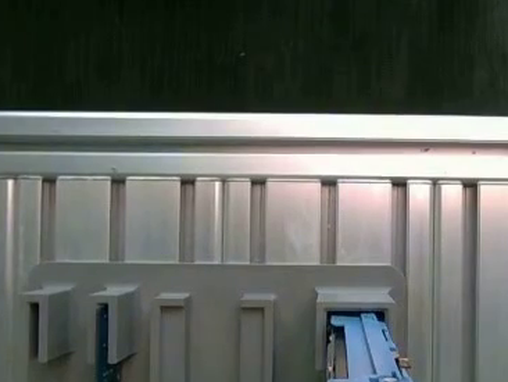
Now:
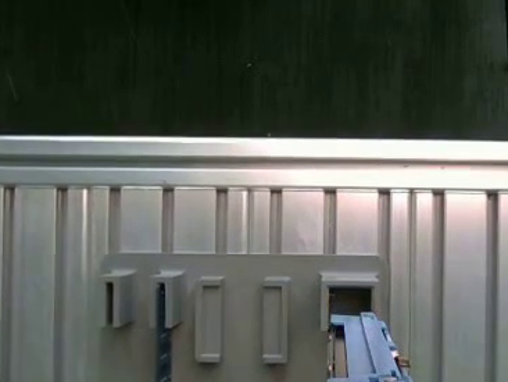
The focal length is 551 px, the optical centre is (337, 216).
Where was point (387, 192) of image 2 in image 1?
[404, 183]
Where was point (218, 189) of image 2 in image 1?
[183, 180]
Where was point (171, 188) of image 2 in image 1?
[122, 178]
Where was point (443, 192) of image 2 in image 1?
[476, 183]
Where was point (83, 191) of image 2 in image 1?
[8, 182]
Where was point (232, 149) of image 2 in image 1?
[201, 128]
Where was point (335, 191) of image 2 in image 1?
[335, 181]
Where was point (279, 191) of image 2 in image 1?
[263, 181]
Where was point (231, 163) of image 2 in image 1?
[200, 145]
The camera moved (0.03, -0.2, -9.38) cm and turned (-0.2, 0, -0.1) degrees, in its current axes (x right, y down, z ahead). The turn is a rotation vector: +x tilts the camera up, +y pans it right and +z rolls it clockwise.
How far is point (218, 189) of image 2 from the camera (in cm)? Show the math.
Match in image 1: (183, 180)
Lens distortion: small
Corrected for the turn = (183, 180) rotated by (0.2, 0, 0.1) degrees = (183, 178)
Disparity in x = 183 - 218 = -35 px
Pixels from centre = 183 - 337 = -154 px
Depth = (focal length * move right - pixels from centre * move ahead) / disparity = (551 * 0.03 - (-154) * (-9.38)) / (-35) = (16.53 - 1444.52) / (-35) = -1427.99 / (-35) = 40.8 cm
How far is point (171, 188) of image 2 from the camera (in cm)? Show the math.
Match in image 1: (122, 178)
Lens distortion: small
Corrected for the turn = (122, 178) rotated by (0.2, 0, 0.1) degrees = (122, 176)
Disparity in x = 122 - 171 = -49 px
Pixels from centre = 122 - 337 = -215 px
Depth = (focal length * move right - pixels from centre * move ahead) / disparity = (551 * 0.03 - (-215) * (-9.38)) / (-49) = (16.53 - 2016.7) / (-49) = -2000.17 / (-49) = 40.8 cm
